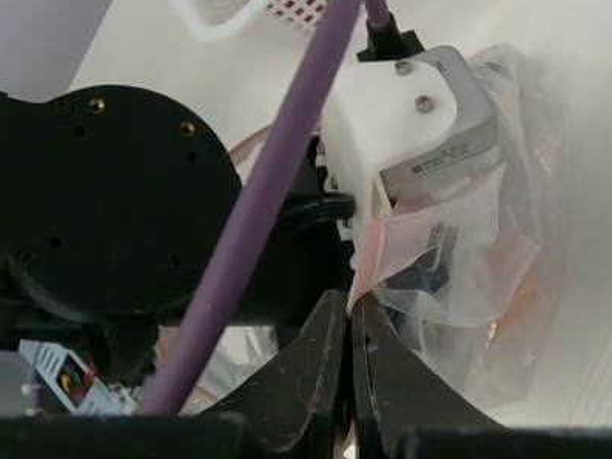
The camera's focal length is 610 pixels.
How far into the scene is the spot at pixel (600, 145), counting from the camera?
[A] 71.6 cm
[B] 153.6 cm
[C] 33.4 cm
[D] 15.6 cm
[C]
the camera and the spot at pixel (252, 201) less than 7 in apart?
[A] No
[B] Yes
[B]
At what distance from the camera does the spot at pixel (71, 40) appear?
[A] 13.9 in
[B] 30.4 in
[B]
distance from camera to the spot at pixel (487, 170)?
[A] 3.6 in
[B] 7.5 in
[B]
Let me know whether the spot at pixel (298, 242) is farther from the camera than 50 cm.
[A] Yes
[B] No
[B]
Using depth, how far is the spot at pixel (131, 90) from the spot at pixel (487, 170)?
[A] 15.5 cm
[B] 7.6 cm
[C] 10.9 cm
[C]
